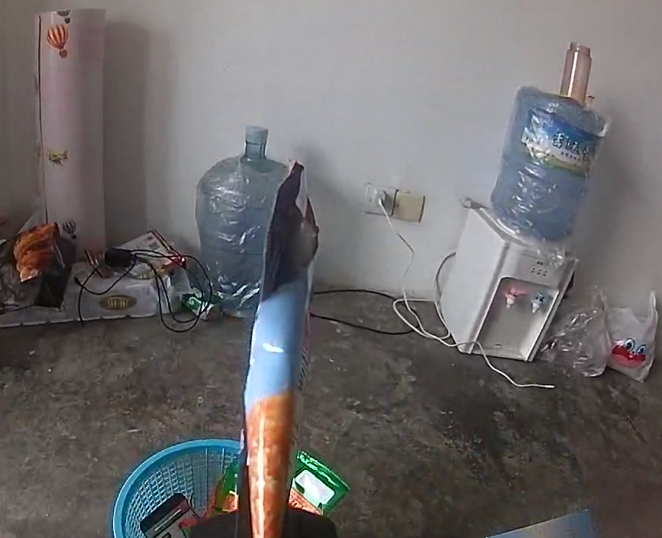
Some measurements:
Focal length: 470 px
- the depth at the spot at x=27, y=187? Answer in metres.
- 1.27 meters
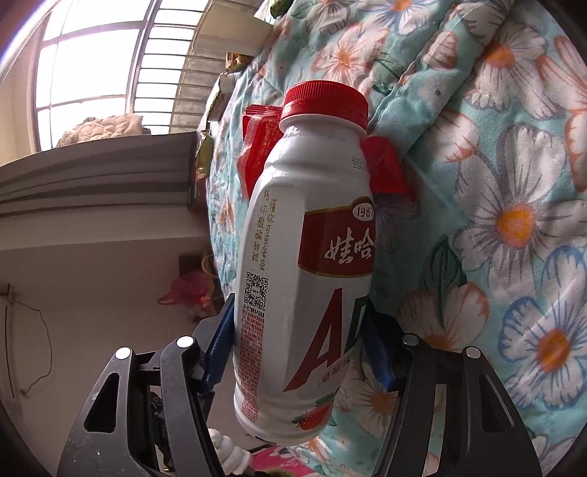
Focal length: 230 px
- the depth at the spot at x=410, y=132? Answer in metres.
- 0.09 meters
